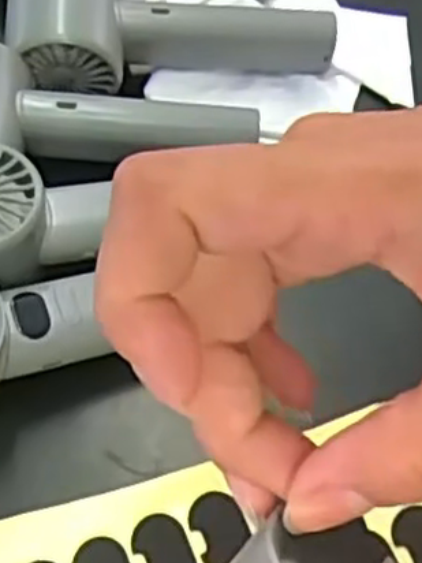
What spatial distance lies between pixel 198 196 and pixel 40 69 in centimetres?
27.9

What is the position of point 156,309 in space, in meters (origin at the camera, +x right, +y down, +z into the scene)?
(-0.009, 0.005, 0.157)

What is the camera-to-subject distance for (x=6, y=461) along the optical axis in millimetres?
373

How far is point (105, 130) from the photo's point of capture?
15.65 inches

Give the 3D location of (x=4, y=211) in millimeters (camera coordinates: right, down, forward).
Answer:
(-79, -27, 350)

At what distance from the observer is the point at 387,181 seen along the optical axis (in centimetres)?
15.9

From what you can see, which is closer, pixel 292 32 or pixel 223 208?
pixel 223 208

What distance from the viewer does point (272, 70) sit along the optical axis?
1.469 feet

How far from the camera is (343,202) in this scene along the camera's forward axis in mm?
158

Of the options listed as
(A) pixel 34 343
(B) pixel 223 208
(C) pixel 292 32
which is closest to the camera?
(B) pixel 223 208

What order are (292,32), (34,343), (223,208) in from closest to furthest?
(223,208) → (34,343) → (292,32)

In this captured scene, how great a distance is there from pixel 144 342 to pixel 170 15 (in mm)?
295

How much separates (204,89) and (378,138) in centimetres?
29.6

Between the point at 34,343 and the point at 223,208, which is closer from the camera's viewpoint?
the point at 223,208

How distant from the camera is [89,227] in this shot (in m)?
0.378

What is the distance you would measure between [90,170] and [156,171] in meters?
0.269

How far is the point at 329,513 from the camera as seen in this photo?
18.1cm

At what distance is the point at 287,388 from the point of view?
21.2cm

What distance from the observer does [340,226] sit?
15.9 cm

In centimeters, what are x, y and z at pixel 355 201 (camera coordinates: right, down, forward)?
(2.5, -1.4, 15.8)

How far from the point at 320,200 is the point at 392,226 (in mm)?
14
